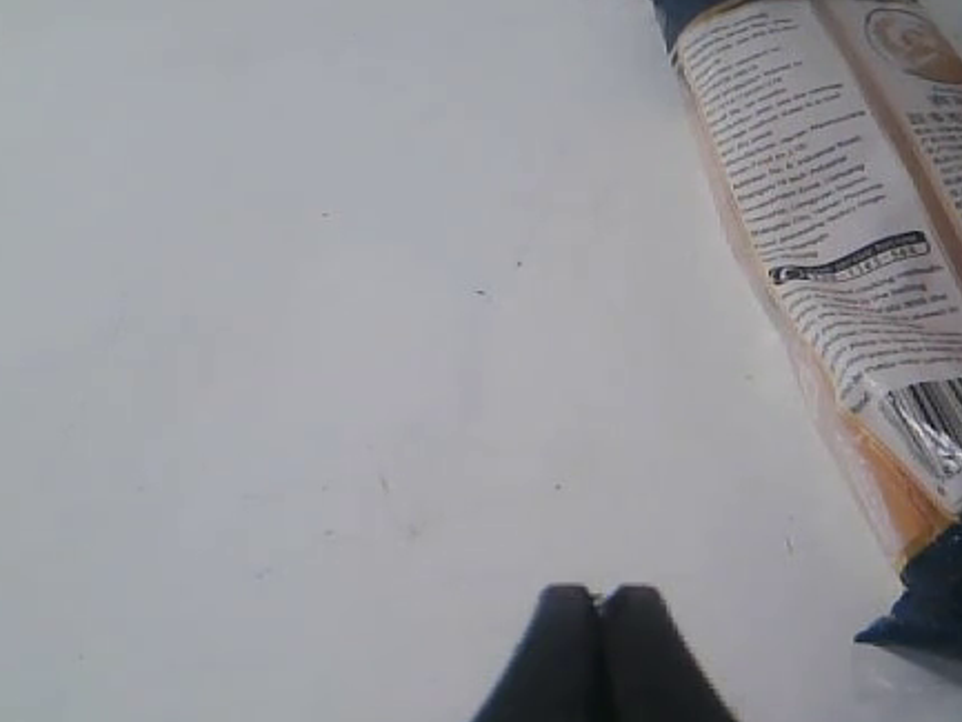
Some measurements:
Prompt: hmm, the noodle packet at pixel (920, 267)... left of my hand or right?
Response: Right.

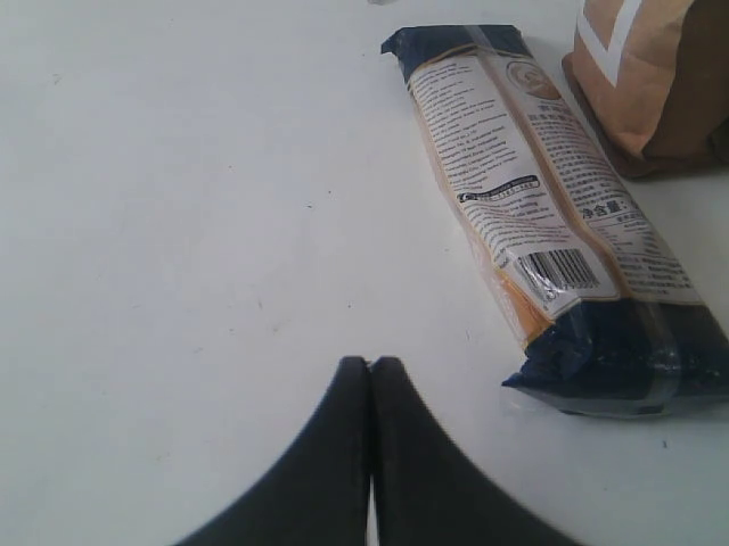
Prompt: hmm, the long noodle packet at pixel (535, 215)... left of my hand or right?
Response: Right.

